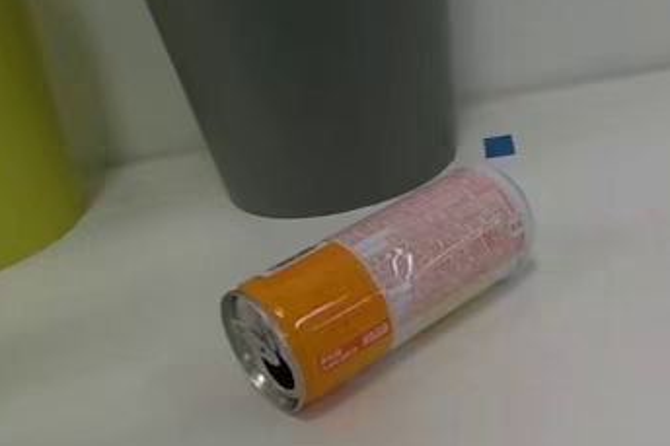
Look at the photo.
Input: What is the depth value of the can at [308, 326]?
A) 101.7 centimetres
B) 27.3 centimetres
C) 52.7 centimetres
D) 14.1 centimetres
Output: B) 27.3 centimetres
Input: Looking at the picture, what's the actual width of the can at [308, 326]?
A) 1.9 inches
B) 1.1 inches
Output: A) 1.9 inches
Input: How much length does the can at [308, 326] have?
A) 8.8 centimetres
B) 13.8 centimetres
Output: B) 13.8 centimetres
